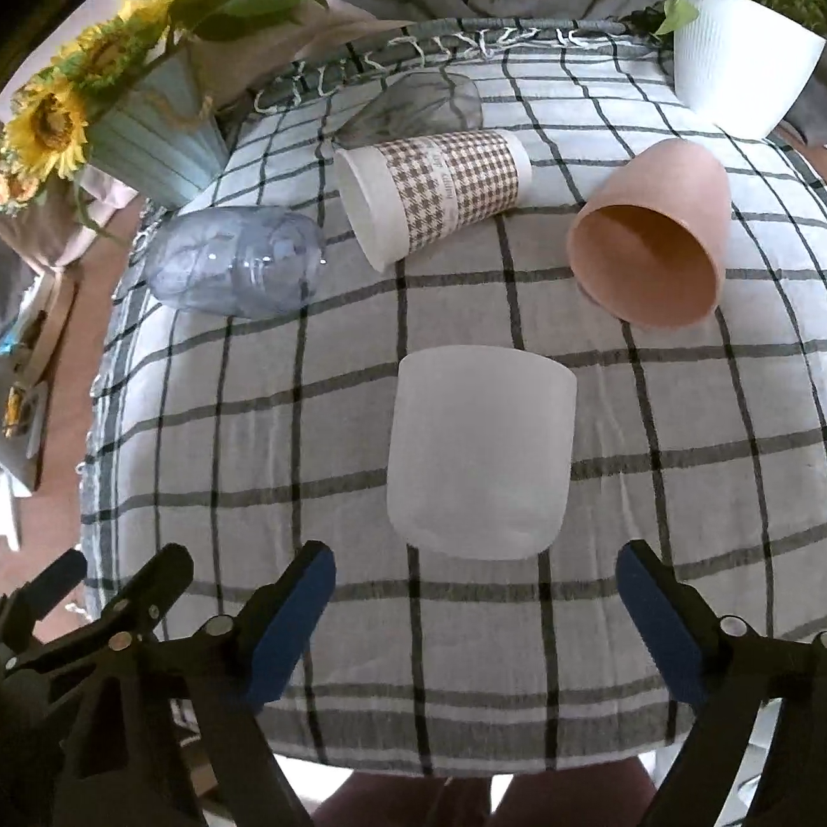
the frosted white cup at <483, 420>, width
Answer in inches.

Looks like 2.4 in.

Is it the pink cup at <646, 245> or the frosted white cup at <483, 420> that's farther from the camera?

The farther one is the pink cup.

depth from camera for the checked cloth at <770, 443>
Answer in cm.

It's roughly 16.3 cm from the lens.

